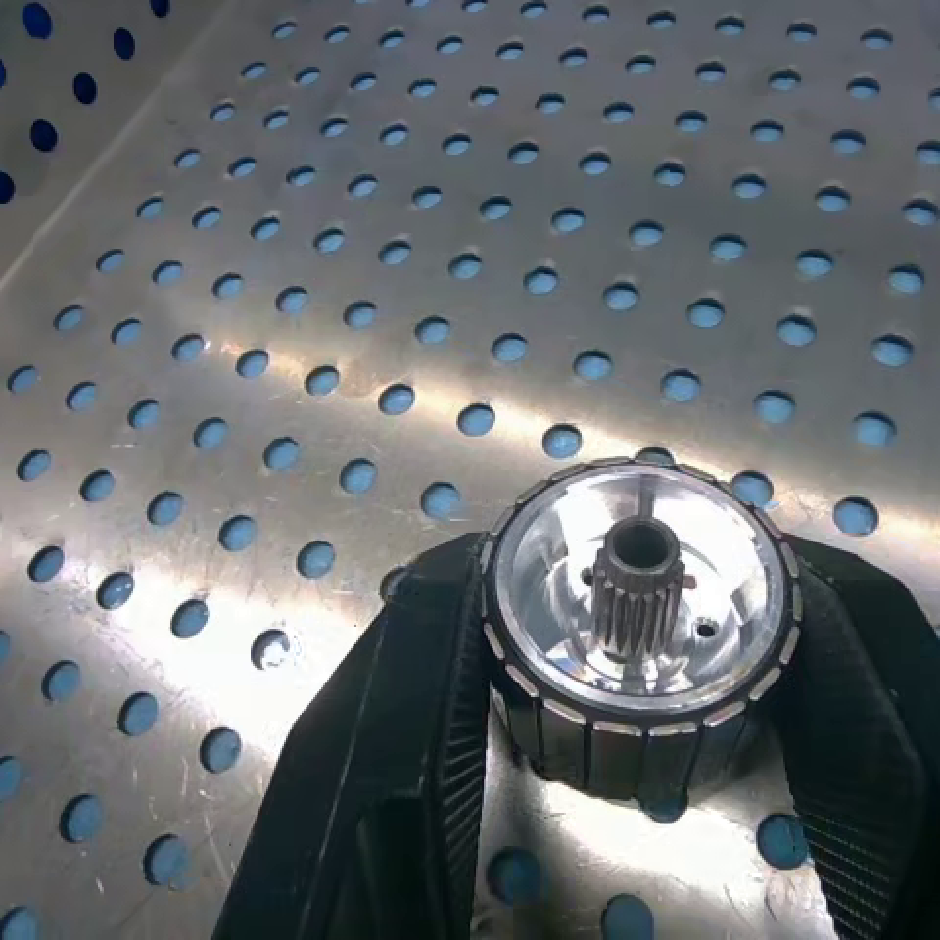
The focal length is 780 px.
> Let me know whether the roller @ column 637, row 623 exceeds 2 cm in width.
Yes
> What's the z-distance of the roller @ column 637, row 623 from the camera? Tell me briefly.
Around 8.1 cm.
